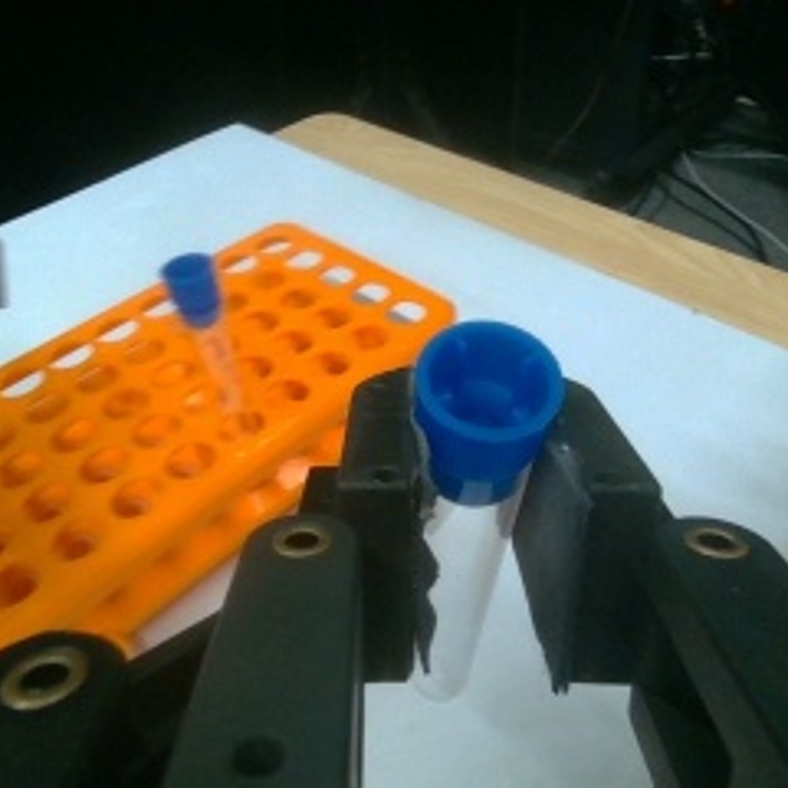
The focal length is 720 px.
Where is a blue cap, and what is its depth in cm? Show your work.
Pixel: (490, 385)
Edge pixels: (489, 323), (489, 500)
Size in the image = 500 - 323 = 177 px
Physical size ≈ 2.1 cm
Depth = focal length · physical size / size in the image = 720 · 2.1 / 177 = 8.5 cm
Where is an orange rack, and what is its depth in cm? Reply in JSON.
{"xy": [100, 484], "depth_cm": 24.8}
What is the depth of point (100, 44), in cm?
106.2
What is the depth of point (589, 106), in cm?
146.6
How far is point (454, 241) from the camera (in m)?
0.439
